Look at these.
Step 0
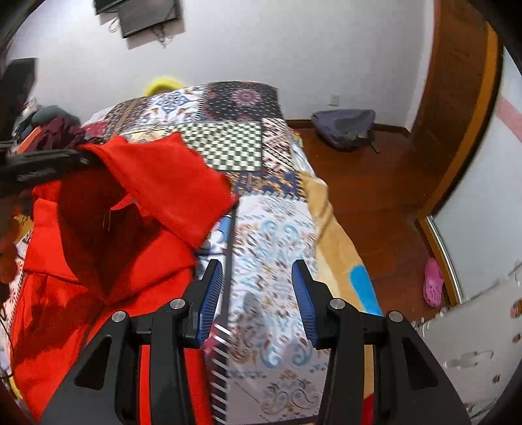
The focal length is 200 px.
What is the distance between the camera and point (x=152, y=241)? It's roughly 185 mm from the lens.
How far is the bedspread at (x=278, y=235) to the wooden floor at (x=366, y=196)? approx 1010 mm
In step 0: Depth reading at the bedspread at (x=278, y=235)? 227 mm or so.
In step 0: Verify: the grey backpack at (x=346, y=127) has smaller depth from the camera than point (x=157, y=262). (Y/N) N.
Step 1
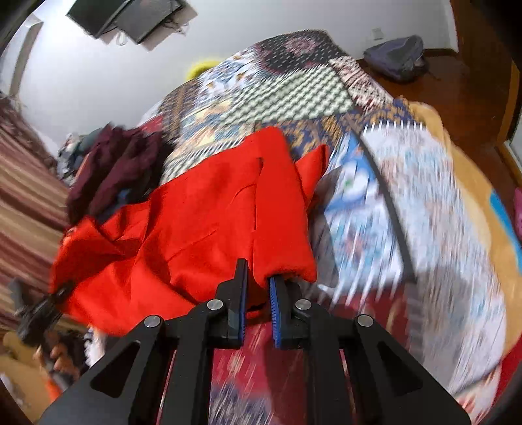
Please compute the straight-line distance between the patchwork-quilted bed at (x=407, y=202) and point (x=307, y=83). Roughly 362 mm.
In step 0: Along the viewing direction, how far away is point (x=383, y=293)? Roughly 693 mm.
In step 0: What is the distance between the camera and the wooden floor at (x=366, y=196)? I'd estimate 1019 mm.
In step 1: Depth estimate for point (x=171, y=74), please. Depth: 1031 mm.
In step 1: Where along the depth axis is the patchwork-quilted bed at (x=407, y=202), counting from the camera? I'd estimate 121 mm.
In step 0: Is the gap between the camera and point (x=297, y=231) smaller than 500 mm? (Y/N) Y.
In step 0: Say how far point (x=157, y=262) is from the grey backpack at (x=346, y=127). About 1325 mm, straight-line.
